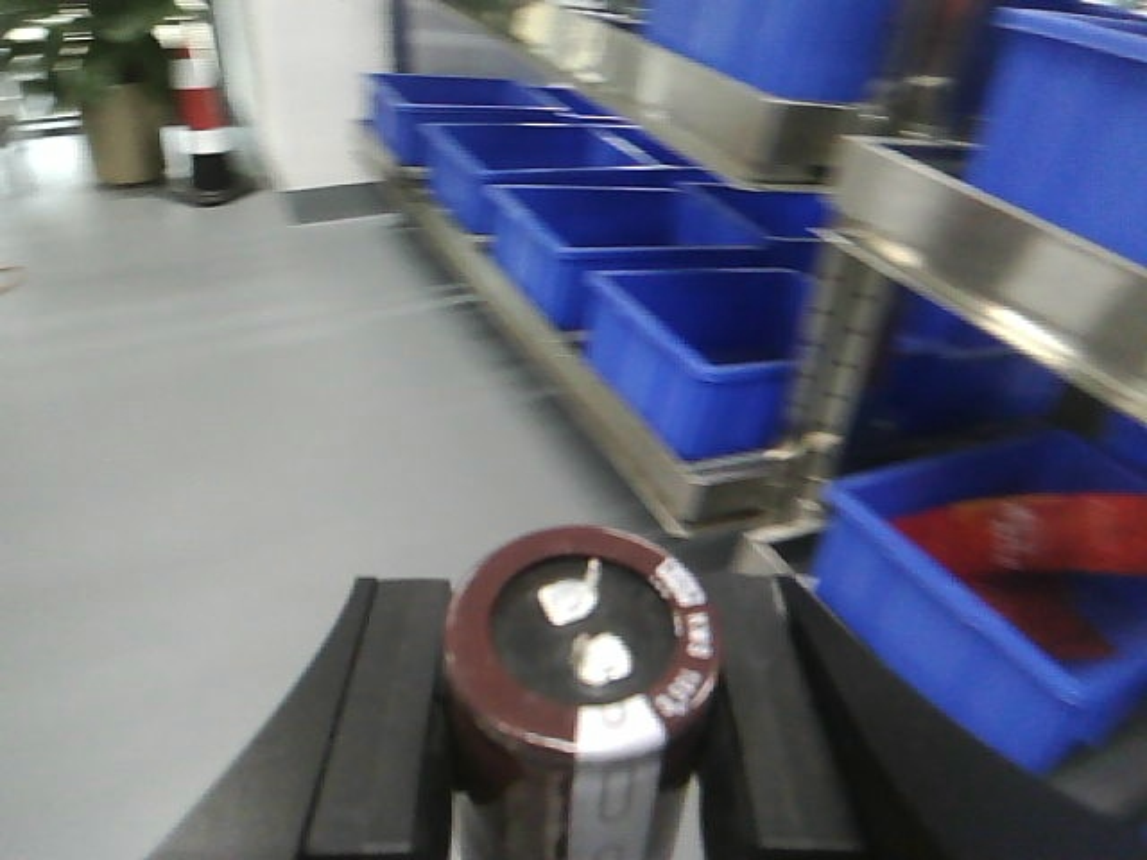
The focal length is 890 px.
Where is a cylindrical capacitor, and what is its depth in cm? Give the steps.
Location: (583, 654)
Opposite edges: (450, 693), (712, 693)
Span in the image = 712 - 450 = 262 px
Physical span ≈ 2.9 cm
Distance = focal length · physical span / span in the image = 890 · 2.9 / 262 = 9.9 cm
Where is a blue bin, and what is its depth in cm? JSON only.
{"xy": [726, 348], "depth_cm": 163.5}
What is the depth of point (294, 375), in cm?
202.4
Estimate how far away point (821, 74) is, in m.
1.036
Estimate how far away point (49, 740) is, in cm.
126.9
